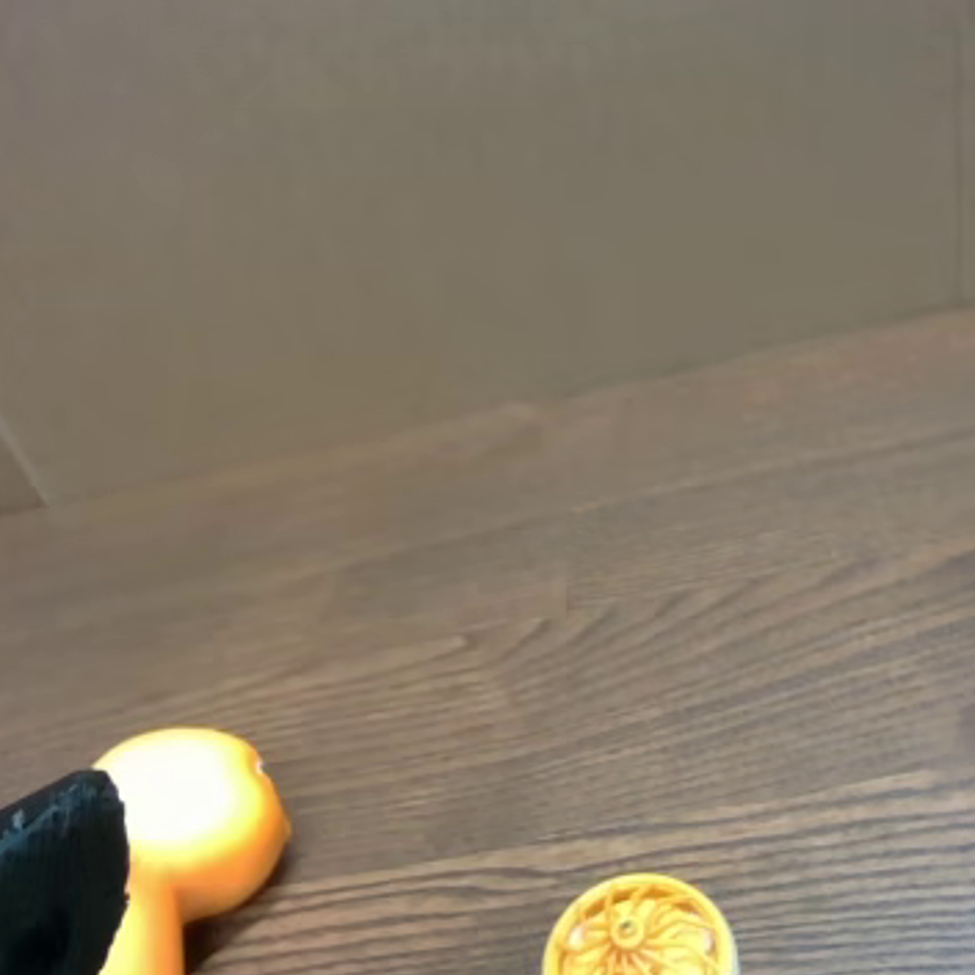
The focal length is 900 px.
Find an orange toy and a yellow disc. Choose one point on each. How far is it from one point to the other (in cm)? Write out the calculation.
Orange toy: pixel (208, 827), depth ~ 27.9 cm
Yellow disc: pixel (642, 934), depth ~ 23.7 cm
Difference in the image plane ~ 13.3 cm
Depth difference = 27.9 - 23.7 = 4.2 cm
Distance = sqrt(difference in the image plane**2 + depth difference**2) = sqrt(13.3**2 + 4.2**2) = 13.9 cm
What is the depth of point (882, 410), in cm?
49.6
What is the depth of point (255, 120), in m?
0.520
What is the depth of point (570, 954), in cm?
23.6
